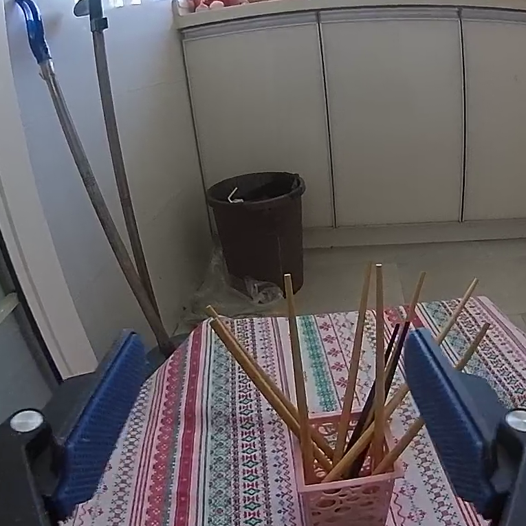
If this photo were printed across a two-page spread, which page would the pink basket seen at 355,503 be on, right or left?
right
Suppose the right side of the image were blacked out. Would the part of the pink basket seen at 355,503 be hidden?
yes
